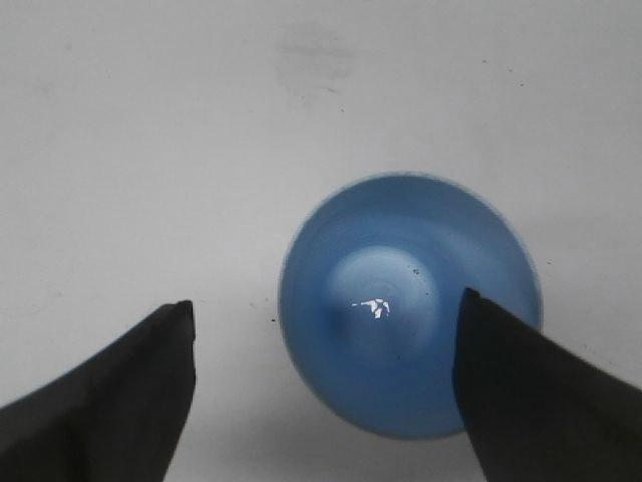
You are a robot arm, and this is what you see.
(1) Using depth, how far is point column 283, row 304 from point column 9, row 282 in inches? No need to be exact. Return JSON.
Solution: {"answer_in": 6}
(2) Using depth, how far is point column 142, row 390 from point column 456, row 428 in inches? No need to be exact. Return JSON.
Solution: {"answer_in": 3}
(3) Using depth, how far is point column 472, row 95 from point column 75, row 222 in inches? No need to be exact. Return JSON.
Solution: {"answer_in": 8}
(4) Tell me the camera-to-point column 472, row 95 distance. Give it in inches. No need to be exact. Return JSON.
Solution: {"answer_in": 10}
